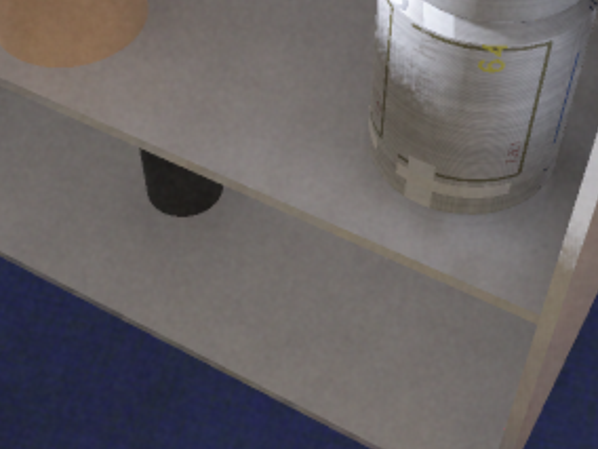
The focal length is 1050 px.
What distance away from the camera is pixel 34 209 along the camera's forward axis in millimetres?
623

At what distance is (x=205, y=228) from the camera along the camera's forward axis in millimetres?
613

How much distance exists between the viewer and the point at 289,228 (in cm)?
61.3

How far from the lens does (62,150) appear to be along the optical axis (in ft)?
2.139

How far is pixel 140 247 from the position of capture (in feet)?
1.984

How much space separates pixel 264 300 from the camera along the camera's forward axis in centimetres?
58.2

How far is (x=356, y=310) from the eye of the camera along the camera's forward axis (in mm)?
578
